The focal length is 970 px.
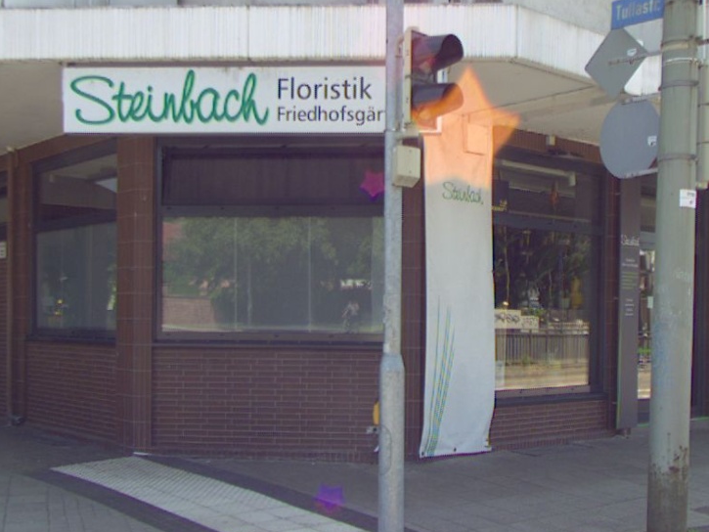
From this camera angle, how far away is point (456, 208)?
9.51 metres

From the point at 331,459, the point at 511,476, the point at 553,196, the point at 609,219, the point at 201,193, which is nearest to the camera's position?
the point at 511,476

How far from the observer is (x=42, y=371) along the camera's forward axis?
11.2m

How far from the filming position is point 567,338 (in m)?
11.3

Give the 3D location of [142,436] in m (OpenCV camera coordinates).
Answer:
(-2.09, 1.61, 9.44)

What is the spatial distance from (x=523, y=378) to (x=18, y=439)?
5.55m

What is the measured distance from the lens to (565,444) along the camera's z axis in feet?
34.1

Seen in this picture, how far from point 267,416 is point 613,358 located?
14.3 feet

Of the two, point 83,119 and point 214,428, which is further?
point 214,428

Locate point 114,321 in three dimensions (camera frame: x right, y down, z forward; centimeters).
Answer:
(-242, 54, 978)

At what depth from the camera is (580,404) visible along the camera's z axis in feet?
36.0

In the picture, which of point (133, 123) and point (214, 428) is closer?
point (133, 123)

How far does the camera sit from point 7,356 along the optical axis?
38.0 feet

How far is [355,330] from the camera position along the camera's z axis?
9295 millimetres

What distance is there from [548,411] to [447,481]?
8.61 ft

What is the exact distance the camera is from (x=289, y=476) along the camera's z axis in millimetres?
8383

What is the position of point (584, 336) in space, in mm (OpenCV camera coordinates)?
(2704, 805, 11425)

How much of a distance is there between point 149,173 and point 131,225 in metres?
1.49

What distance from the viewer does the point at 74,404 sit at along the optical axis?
10.6 meters

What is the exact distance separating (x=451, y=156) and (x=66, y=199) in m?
9.68

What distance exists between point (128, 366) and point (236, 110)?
3.12 m

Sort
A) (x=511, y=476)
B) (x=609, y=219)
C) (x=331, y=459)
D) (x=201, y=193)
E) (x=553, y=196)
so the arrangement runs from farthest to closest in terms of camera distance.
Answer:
(x=553, y=196) > (x=609, y=219) > (x=201, y=193) > (x=331, y=459) > (x=511, y=476)

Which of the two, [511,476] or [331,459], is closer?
[511,476]
